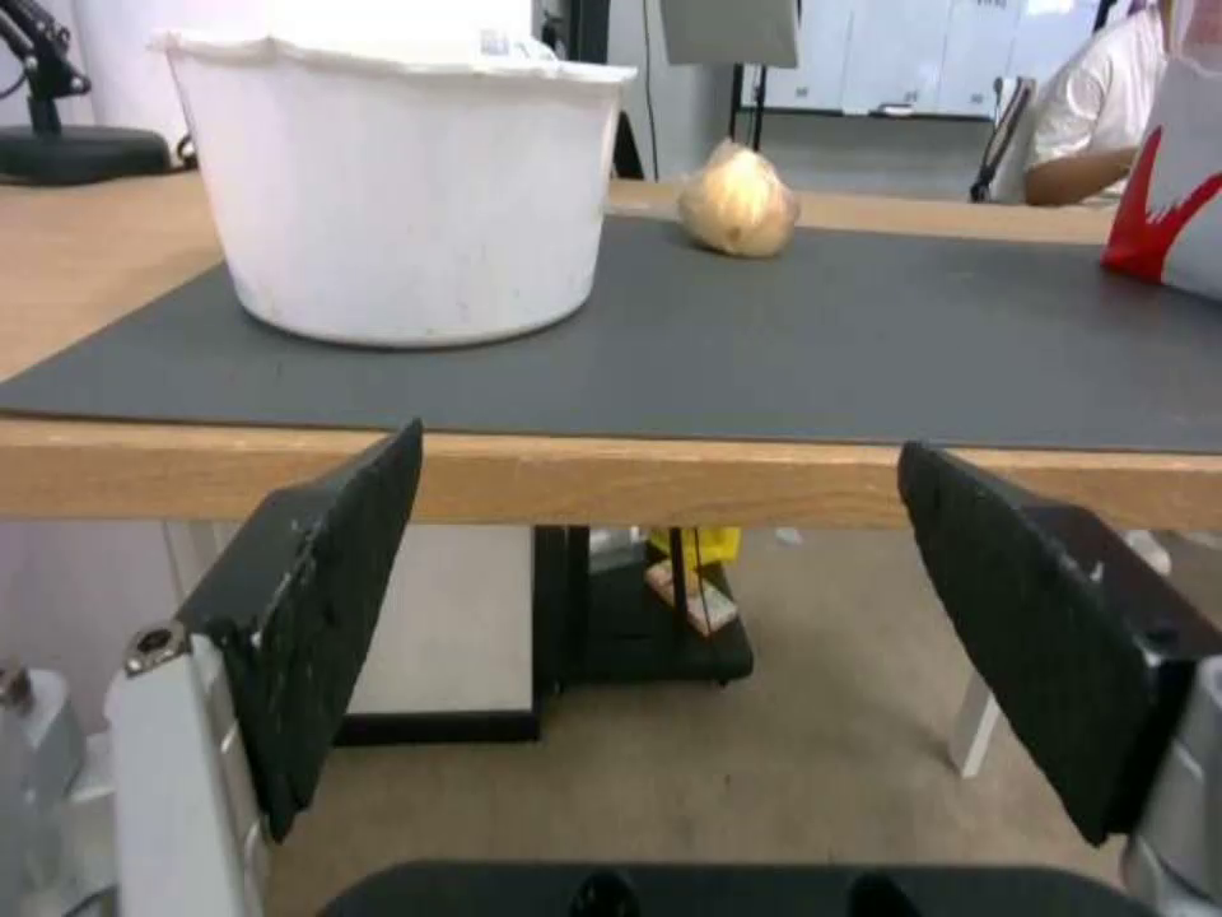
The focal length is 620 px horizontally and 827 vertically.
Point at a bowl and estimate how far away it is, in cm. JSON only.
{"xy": [402, 191], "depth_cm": 26.3}
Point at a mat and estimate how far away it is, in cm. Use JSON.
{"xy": [764, 344], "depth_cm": 34.6}
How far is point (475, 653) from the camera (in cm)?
108.3
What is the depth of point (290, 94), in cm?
24.2
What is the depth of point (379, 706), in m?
1.109
